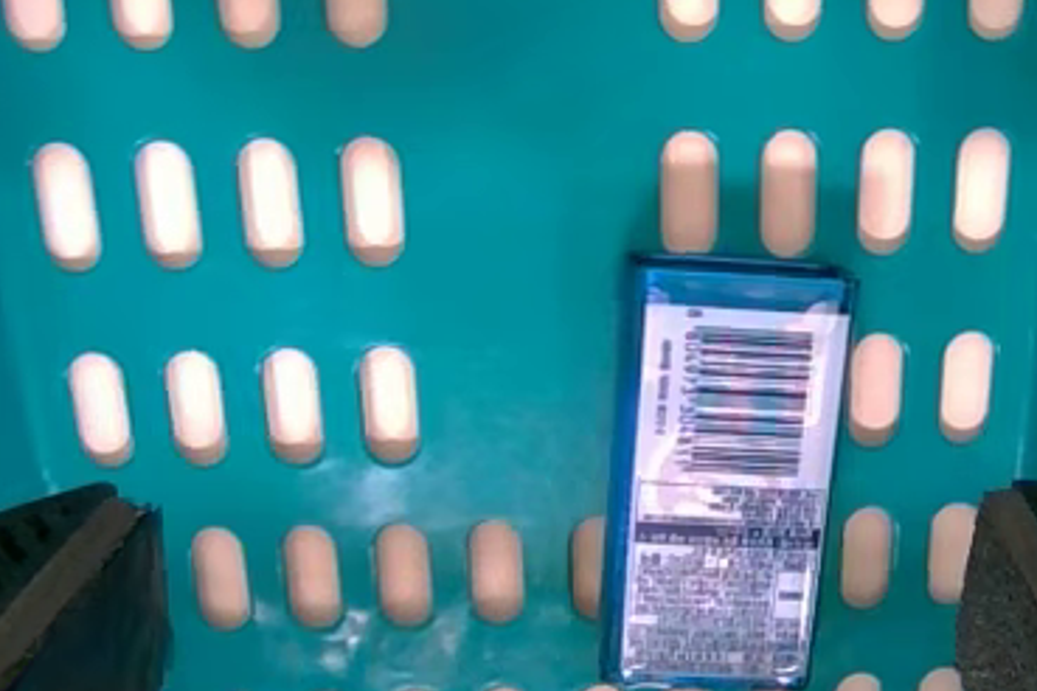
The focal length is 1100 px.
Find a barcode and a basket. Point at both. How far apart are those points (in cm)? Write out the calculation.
Barcode: pixel (743, 372), depth ≈ 19.1 cm
Basket: pixel (226, 119), depth ≈ 18.6 cm
Difference across the image ≈ 9.8 cm
Depth difference = 19.1 − 18.6 = 0.5 cm
Straight-line distance = √(difference across the image² + depth difference²) = √(9.8² + 0.5²) = 9.8 cm
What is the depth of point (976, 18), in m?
0.19
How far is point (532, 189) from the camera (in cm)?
19.3
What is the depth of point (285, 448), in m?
0.21
